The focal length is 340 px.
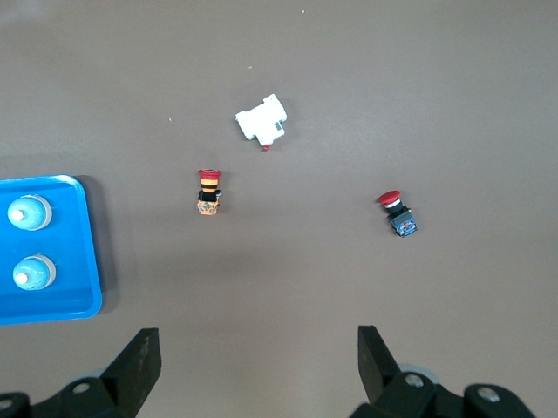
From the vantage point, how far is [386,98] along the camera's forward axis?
1.915 ft

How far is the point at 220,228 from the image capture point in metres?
0.617

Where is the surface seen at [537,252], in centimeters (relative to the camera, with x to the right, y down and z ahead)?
(47.2, 7.9, 61.5)

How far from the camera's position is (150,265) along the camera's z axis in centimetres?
62.8

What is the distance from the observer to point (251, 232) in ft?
2.026

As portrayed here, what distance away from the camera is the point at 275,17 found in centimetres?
56.8

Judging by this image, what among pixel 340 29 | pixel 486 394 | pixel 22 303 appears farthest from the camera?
pixel 22 303

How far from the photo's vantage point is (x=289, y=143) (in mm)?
596

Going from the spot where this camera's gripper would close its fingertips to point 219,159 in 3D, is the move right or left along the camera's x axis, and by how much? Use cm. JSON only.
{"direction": "left", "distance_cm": 9.9}

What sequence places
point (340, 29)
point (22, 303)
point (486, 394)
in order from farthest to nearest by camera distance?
point (22, 303)
point (340, 29)
point (486, 394)

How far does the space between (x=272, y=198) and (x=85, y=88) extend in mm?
381

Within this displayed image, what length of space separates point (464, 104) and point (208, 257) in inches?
20.85

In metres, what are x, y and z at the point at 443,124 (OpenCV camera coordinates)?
(0.284, -0.151, 0.587)

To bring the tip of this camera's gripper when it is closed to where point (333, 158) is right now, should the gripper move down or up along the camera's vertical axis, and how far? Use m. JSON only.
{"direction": "up", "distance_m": 0.151}

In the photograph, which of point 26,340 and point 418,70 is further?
point 26,340

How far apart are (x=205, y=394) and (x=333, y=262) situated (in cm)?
36.6

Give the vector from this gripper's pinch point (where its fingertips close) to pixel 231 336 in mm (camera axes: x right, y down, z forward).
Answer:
(-84, 182, 481)

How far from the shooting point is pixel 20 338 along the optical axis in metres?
0.651

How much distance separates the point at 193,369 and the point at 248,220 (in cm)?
31.5

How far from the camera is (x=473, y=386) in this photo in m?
0.100

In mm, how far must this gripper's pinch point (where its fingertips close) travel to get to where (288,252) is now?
459

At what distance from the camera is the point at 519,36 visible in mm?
567

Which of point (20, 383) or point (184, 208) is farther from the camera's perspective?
point (20, 383)

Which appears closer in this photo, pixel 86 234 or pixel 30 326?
pixel 86 234

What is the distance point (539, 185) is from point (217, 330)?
64.7cm

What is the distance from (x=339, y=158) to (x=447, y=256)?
0.271m

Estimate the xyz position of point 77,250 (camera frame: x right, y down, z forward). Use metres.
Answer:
(-0.380, 0.075, 0.625)
